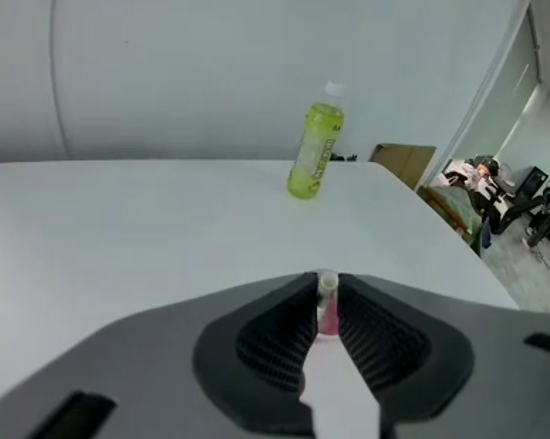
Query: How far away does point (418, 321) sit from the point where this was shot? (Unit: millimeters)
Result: Approximately 60 mm
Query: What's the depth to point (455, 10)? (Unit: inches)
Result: Approximately 15.0 in
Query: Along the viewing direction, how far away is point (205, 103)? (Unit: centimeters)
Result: Approximately 45.6 cm
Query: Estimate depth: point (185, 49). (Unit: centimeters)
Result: Approximately 35.3 cm
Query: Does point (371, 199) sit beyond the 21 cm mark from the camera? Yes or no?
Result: Yes
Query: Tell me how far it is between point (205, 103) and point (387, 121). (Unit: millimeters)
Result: Approximately 685 mm
